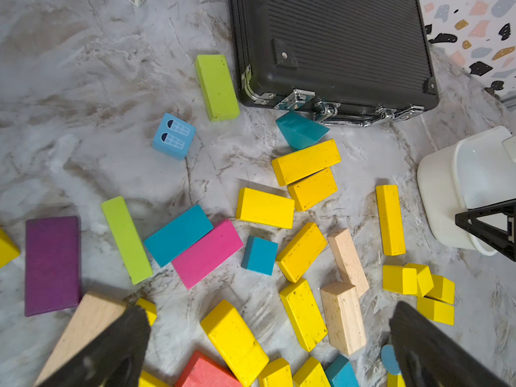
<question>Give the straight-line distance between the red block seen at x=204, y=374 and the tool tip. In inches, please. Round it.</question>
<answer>6 inches.</answer>
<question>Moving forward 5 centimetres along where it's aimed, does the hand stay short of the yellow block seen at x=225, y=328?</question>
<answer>Yes.</answer>
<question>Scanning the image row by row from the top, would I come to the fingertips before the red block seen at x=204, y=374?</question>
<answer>Yes.</answer>
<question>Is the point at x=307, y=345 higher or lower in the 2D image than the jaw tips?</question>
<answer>Lower.</answer>
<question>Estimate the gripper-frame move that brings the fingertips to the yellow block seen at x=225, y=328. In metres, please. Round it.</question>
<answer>Left 0.04 metres / down 0.11 metres / forward 0.07 metres.</answer>
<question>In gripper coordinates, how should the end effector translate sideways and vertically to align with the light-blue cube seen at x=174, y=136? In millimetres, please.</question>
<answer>Left 82 millimetres / up 20 millimetres.</answer>
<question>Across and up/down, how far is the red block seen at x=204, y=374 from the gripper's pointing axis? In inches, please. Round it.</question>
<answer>Left 2 inches / down 6 inches.</answer>
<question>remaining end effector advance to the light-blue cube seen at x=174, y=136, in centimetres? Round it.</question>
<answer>14 centimetres.</answer>
